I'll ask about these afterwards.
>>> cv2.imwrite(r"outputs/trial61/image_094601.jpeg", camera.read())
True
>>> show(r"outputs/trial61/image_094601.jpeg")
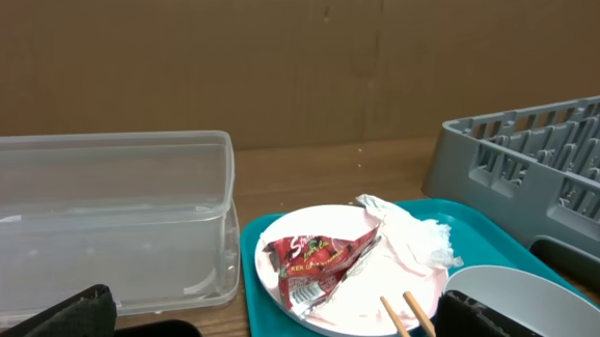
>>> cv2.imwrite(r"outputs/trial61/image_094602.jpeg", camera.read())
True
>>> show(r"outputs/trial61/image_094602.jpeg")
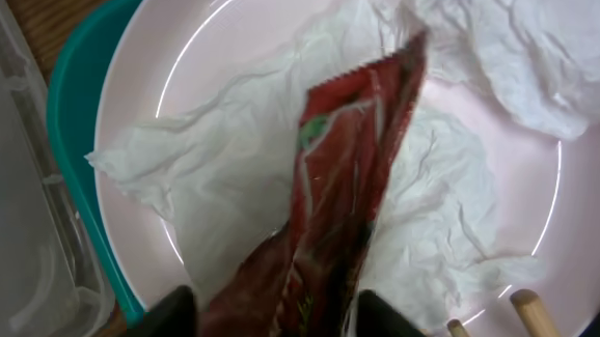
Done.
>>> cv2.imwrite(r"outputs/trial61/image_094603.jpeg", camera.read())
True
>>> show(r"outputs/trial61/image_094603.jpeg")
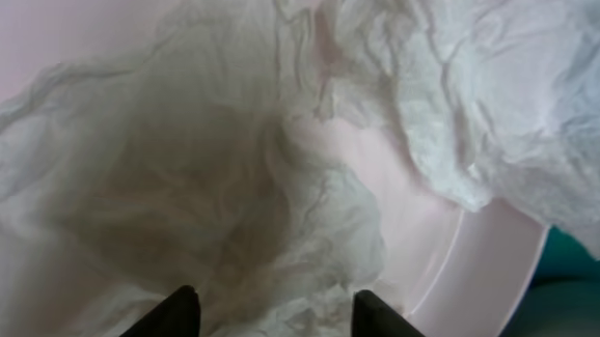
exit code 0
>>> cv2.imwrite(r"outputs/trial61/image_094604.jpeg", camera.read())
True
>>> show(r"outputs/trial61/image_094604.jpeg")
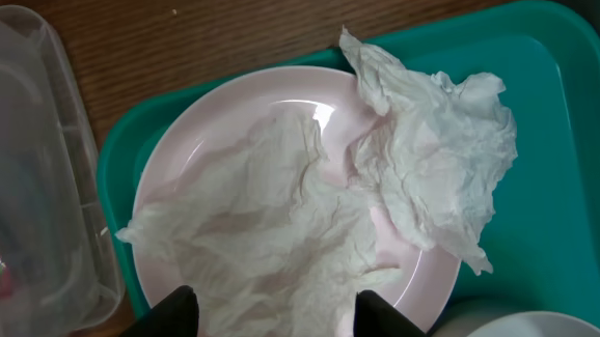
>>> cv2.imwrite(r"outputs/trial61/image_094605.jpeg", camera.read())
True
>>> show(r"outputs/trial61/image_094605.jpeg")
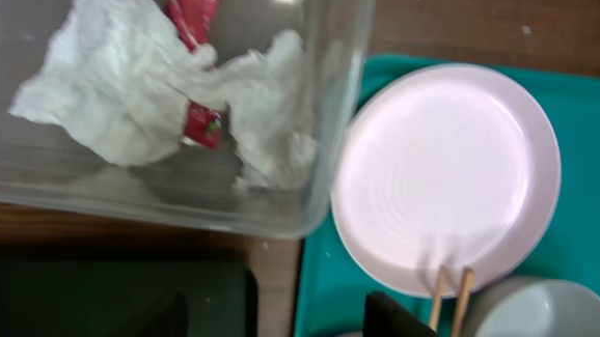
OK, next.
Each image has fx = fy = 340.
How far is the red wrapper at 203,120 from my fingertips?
about 17 centimeters
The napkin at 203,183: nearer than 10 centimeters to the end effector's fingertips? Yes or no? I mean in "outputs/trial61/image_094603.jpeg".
yes
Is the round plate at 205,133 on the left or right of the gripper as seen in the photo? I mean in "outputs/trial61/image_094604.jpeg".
left
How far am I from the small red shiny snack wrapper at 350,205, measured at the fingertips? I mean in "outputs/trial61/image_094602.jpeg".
about 4 centimeters
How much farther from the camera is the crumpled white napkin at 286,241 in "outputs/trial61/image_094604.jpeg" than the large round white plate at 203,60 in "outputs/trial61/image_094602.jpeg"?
7 centimeters
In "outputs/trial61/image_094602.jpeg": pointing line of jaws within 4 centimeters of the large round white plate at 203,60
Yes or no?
no
